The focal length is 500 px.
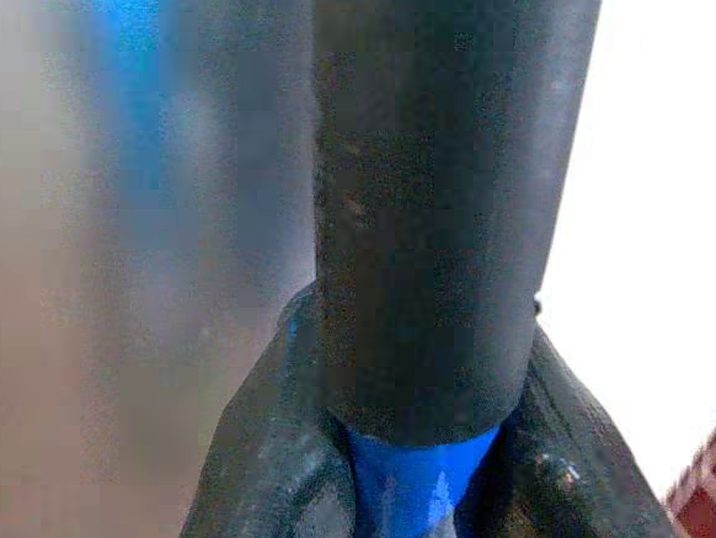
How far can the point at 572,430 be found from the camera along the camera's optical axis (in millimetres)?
60

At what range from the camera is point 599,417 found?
6.2 cm

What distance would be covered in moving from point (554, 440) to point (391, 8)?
5.1 centimetres

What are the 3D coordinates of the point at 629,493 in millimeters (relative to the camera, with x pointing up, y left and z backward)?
(-25, -31, -56)

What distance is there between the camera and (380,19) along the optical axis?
1.90 inches

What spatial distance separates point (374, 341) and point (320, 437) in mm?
14

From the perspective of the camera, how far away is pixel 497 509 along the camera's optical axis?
65 mm

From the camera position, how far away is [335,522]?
6.1 cm

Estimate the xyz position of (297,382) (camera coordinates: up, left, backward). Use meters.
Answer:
(-0.014, 0.008, -0.063)

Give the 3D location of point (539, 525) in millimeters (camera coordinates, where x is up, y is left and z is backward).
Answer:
(-30, -22, -59)

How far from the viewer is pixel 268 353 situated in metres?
0.069

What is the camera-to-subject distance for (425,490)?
6.1 centimetres

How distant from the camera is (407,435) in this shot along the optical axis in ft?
0.188

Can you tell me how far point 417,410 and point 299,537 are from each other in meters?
0.019

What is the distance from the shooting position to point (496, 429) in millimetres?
62
